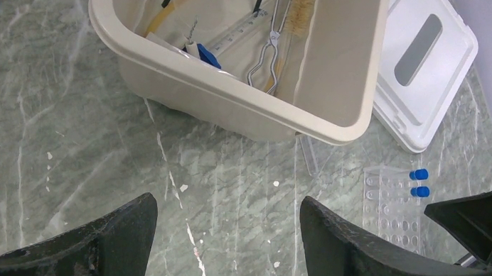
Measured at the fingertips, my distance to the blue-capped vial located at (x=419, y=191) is 367 mm.
